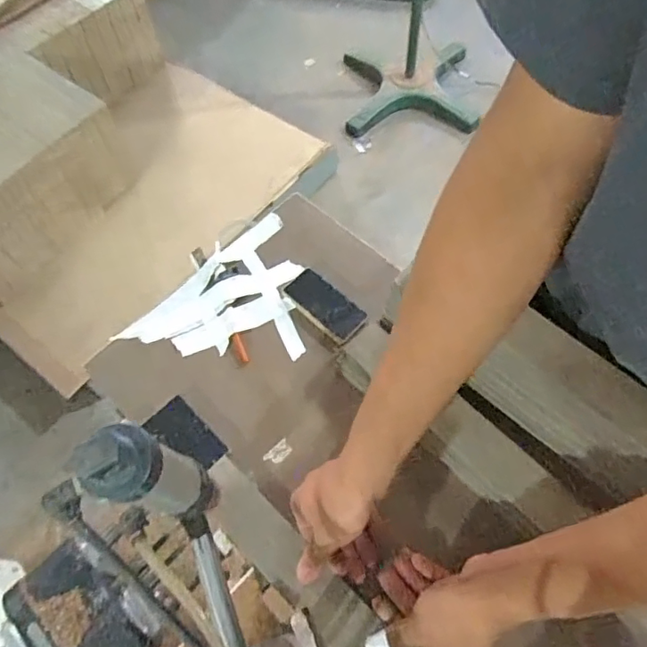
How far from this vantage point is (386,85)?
87.85 inches

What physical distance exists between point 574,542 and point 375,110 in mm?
2036

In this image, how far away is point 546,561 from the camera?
43.7 centimetres

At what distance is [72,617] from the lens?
0.51 metres

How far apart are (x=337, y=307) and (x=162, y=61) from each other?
1.77m

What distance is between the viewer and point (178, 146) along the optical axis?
1661 millimetres

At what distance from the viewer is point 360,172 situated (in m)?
1.92

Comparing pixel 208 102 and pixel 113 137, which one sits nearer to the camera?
pixel 113 137

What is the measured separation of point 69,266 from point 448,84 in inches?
68.55

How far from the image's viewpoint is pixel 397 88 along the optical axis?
7.289 feet

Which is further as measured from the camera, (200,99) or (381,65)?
(381,65)

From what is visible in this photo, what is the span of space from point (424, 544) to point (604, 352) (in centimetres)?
25.7

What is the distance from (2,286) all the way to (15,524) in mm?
631

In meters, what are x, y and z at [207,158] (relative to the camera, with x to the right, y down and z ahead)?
(-0.367, -0.523, 1.689)

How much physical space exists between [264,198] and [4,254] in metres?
0.79

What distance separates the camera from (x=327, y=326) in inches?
26.62

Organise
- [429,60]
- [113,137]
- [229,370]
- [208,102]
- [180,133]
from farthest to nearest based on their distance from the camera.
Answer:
[429,60] → [208,102] → [180,133] → [113,137] → [229,370]

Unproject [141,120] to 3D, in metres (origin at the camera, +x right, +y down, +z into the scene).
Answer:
(-0.566, -0.631, 1.658)

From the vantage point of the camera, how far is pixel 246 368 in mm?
669

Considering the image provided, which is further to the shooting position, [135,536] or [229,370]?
[229,370]

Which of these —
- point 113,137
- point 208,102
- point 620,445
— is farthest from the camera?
point 208,102

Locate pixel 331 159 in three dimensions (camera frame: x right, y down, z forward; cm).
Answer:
(2.7, -57.8, 187.4)

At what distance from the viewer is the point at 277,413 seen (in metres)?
0.64
